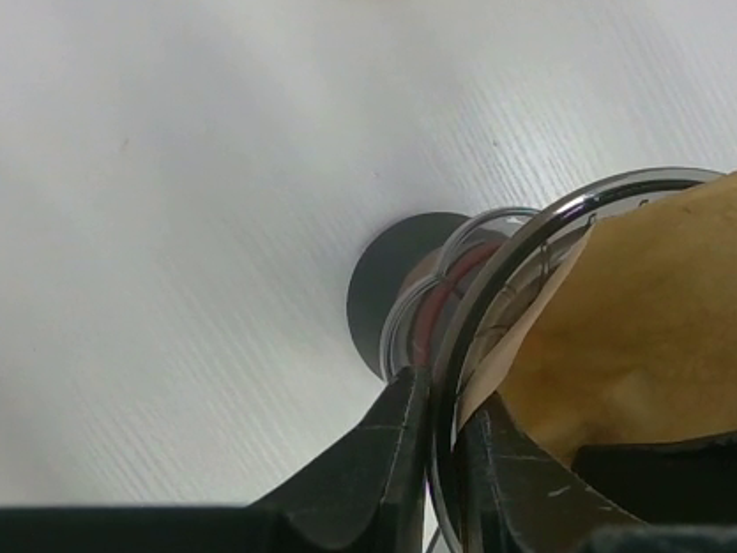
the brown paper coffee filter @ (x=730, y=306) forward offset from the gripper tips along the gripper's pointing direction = 0.02m
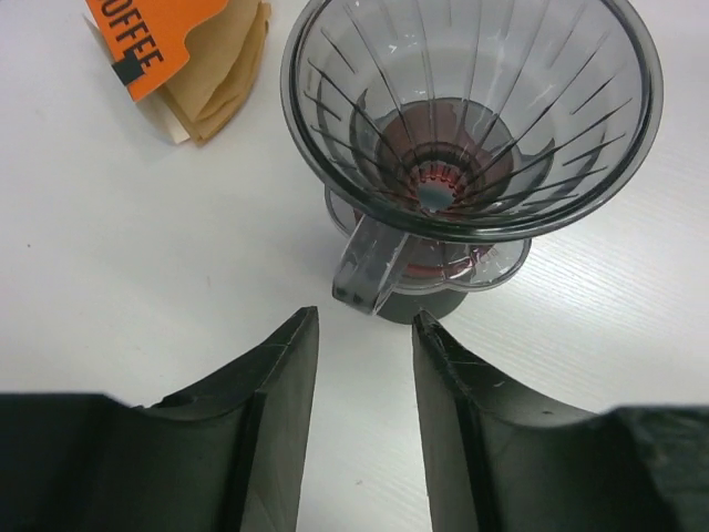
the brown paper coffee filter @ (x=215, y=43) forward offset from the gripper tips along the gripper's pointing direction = 0.26m
